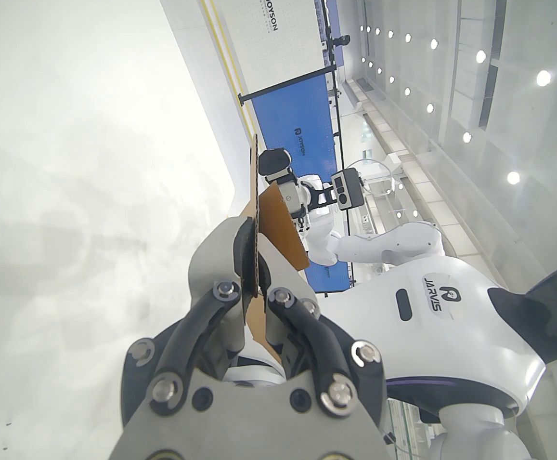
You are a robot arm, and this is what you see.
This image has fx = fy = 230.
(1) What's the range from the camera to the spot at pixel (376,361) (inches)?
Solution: 2.7 inches
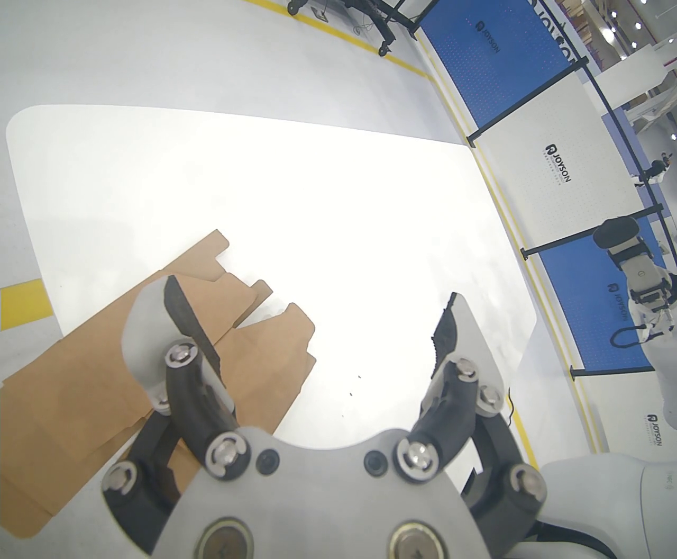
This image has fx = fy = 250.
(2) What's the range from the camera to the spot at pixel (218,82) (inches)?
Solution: 41.7 inches
